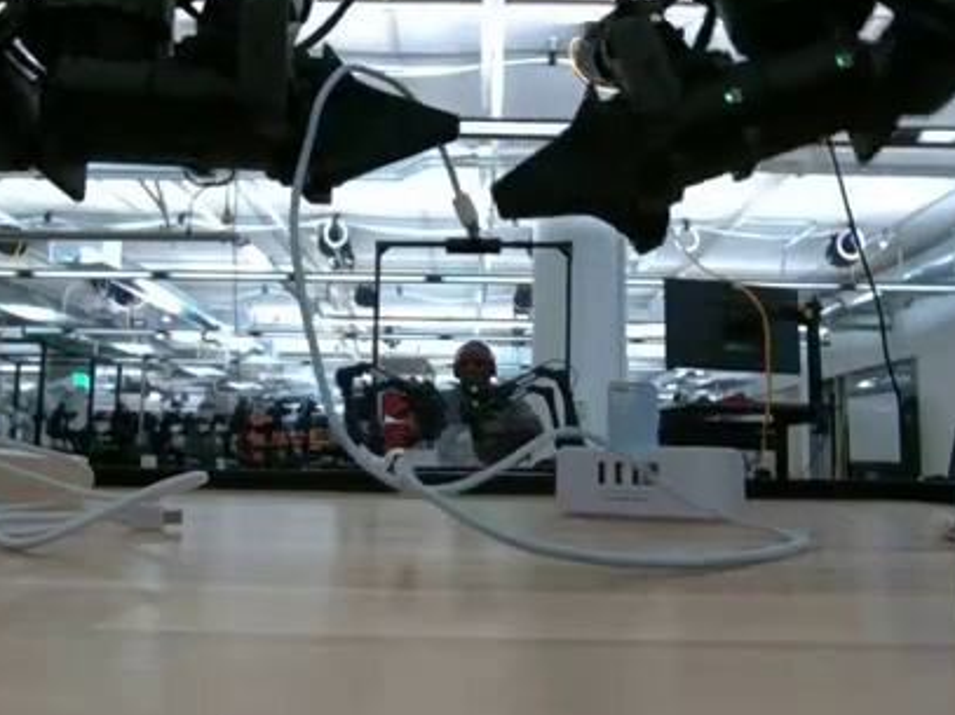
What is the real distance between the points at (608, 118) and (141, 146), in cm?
24.3
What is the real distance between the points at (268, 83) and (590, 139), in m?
0.18
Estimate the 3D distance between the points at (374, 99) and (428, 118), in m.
0.03
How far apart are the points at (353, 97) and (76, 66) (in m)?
0.14
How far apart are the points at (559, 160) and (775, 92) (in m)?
0.12
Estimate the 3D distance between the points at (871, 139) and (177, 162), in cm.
37.3
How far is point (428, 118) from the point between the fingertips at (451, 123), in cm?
1.5
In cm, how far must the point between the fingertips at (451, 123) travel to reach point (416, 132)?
2.3
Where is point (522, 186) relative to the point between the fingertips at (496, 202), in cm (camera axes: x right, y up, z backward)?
1.3, 0.4, 2.2
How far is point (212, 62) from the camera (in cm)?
39.1
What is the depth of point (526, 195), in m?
0.43
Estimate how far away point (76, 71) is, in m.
0.39
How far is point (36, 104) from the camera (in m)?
0.41
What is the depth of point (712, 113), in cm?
40.7
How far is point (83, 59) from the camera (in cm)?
38.7
